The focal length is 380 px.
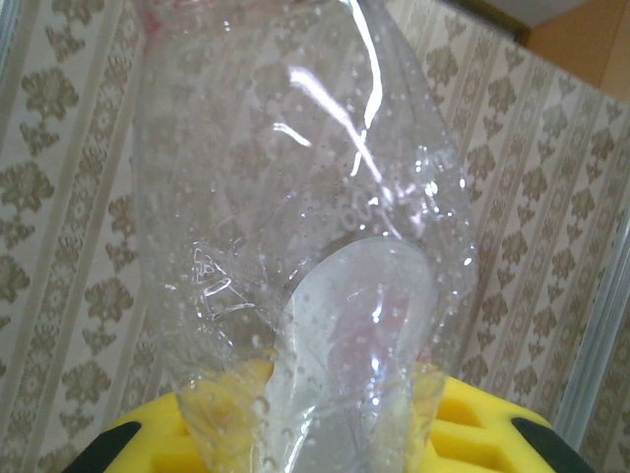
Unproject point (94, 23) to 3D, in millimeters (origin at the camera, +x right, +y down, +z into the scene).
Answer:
(-313, -300, 532)

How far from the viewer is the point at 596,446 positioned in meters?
0.822

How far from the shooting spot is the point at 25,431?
57.0 centimetres

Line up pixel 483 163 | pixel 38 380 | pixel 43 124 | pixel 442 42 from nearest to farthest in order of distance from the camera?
1. pixel 43 124
2. pixel 38 380
3. pixel 442 42
4. pixel 483 163

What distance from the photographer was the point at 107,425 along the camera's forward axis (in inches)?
23.73

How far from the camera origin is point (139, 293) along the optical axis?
1.948 feet

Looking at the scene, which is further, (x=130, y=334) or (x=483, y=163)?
(x=483, y=163)

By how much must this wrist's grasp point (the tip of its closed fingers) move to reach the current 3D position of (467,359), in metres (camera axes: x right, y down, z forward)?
(0.306, 0.218, 0.695)

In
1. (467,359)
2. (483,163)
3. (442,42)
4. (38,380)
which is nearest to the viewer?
(38,380)

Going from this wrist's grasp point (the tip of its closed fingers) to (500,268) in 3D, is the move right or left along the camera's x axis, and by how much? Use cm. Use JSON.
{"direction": "right", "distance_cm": 37.2}

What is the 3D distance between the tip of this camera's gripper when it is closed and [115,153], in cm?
57.6

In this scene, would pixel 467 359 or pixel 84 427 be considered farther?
pixel 467 359

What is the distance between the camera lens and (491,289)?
0.783 m

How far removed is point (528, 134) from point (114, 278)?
0.797 meters

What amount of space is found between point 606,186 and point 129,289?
0.980 meters

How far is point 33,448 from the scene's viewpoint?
22.69 inches

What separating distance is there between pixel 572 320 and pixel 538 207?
285 millimetres

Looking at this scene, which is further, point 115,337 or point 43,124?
point 115,337

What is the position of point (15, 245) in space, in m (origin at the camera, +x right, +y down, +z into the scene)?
(-0.430, 0.012, 0.538)

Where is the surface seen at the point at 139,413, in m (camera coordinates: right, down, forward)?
(-0.032, 0.031, 0.067)

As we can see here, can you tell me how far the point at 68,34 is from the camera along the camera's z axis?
0.525m

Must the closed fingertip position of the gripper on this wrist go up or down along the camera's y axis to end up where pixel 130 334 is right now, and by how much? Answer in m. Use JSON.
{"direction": "down", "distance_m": 0.118}

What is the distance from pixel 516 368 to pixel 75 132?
0.937 m

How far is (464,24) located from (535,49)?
1962mm

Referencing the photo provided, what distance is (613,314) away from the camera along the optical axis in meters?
0.844

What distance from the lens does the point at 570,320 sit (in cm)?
85.7

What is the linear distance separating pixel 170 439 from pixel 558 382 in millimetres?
1039
